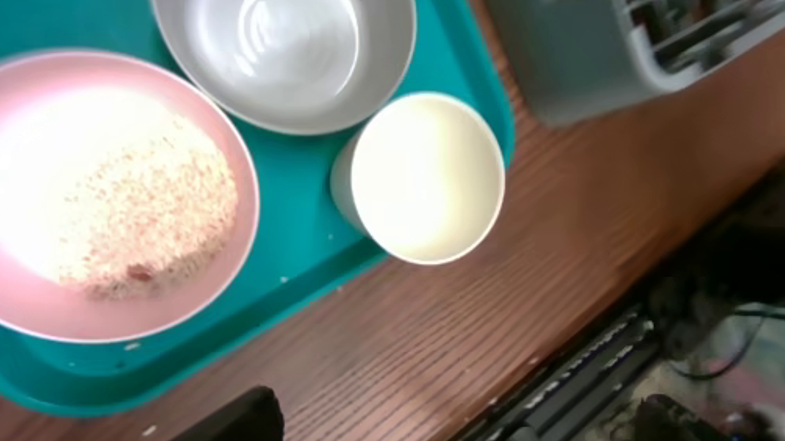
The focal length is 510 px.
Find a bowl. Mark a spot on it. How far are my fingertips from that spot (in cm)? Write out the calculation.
Where the fingertips would meet: at (456, 414), depth: about 9.5 cm
Bowl: at (288, 22), depth: about 27.3 cm
Forward = object depth - fingertip depth = 27.3 - 9.5 = 17.8 cm
Right of the fingertips: about -9.2 cm
Down from the fingertips: about -14.8 cm
Total distance = sqrt(forward^2 + right^2 + down^2) = sqrt(17.8^2 + (-9.2)^2 + (-14.8)^2) = 24.9 cm
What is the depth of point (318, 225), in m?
0.293
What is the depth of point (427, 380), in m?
0.333
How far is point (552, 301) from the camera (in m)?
0.375
